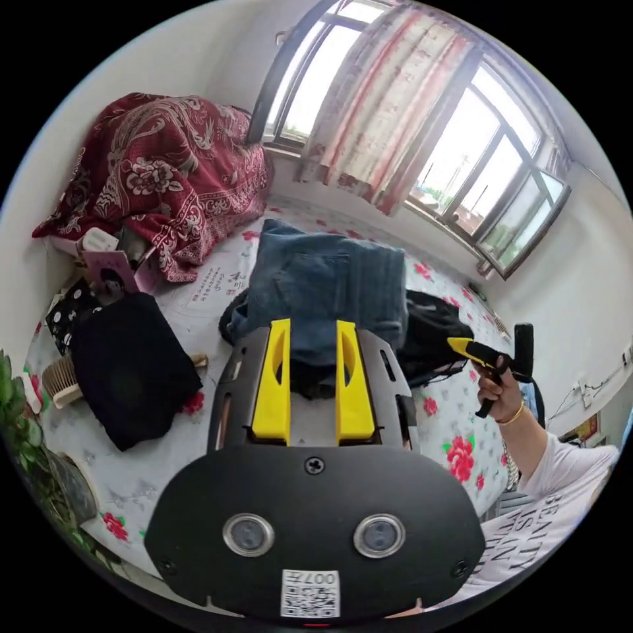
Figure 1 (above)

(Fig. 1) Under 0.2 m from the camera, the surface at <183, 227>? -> no
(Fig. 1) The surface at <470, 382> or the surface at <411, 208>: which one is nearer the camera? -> the surface at <470, 382>
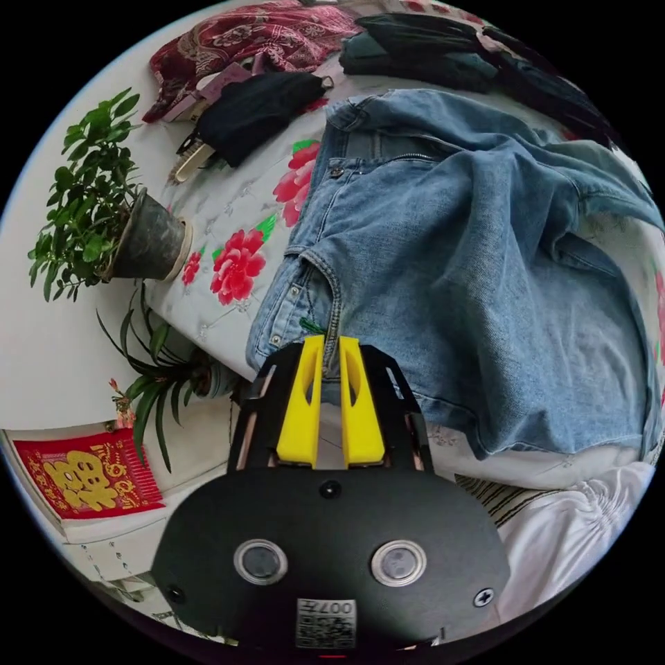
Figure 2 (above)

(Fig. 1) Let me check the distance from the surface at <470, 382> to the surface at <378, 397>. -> 0.937 m
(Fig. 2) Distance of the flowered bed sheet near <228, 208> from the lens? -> 0.258 m
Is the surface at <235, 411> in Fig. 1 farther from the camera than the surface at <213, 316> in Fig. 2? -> no
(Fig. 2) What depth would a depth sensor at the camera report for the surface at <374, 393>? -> 0.083 m
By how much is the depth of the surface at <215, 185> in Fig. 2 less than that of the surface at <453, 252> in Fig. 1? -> 1.095 m
